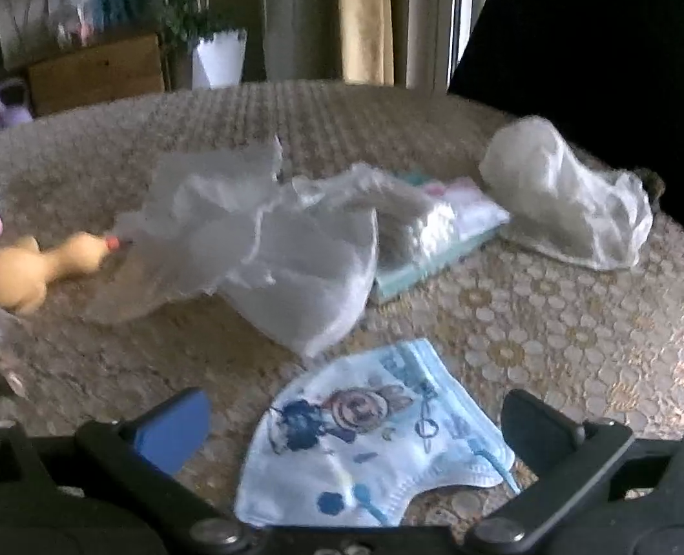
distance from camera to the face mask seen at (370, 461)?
7.3 in
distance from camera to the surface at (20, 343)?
10.0 in
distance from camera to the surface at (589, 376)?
8.9 in
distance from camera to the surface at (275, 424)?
8.1 in
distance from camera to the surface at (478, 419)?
7.9 in
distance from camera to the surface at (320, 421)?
8.0 in
